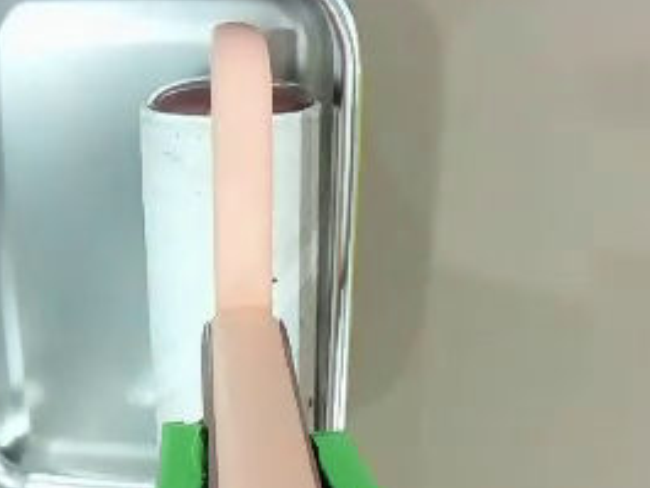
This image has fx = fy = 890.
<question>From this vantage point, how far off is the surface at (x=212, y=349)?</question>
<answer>157 millimeters</answer>
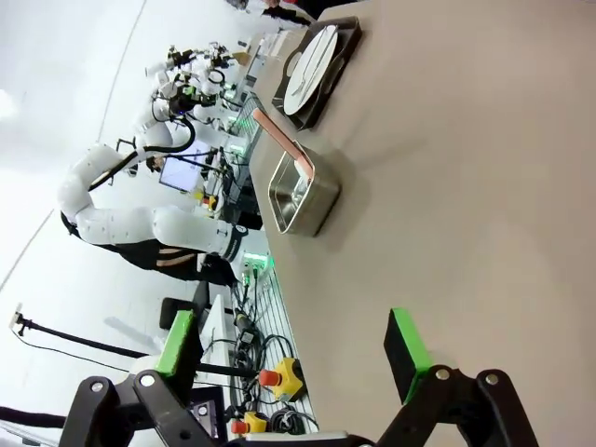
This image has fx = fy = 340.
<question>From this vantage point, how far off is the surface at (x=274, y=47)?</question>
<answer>2227 millimeters</answer>
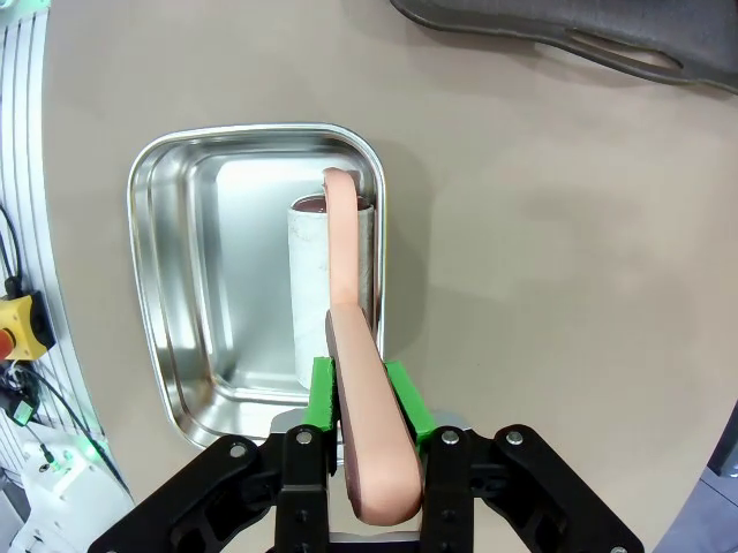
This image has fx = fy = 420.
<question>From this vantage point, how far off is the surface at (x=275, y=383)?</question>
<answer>274 millimeters</answer>
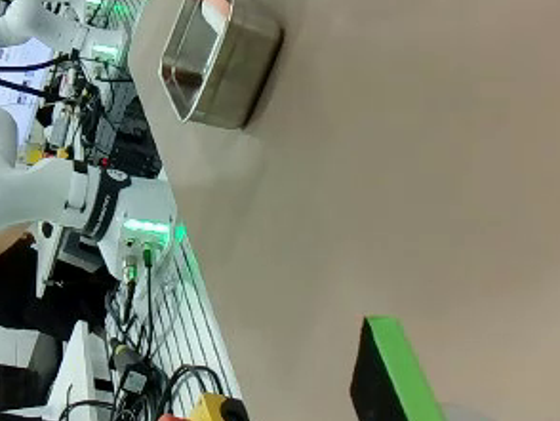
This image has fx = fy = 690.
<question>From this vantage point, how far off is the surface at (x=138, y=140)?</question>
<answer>2230 millimeters</answer>
